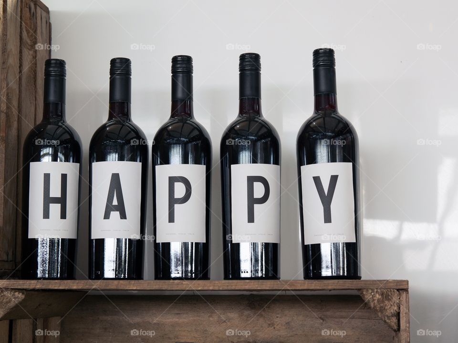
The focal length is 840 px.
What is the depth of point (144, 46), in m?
1.329
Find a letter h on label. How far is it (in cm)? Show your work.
Location: (54, 199)
Endpoints: (49, 173), (60, 218)
Size in the image = sqrt((60 - 49)**2 + (218 - 173)**2) = 46 px
Real size ~ 6.4 cm
Distance = focal length * real size / size in the image = 840 * 6.4 / 46 = 116.9 cm
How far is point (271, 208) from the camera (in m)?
1.129
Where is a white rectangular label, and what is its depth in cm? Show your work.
Location: (328, 203)
Endpoints: (326, 163), (329, 242)
Size in the image = sqrt((329 - 326)**2 + (242 - 163)**2) = 79 px
Real size ~ 10.5 cm
Distance = focal length * real size / size in the image = 840 * 10.5 / 79 = 111.6 cm
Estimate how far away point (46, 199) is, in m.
1.146
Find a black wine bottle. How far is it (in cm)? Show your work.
Location: (327, 182)
Endpoints: (324, 48), (331, 277)
Size in the image = sqrt((331 - 324)**2 + (277 - 48)**2) = 229 px
Real size ~ 30.4 cm
Distance = focal length * real size / size in the image = 840 * 30.4 / 229 = 111.5 cm
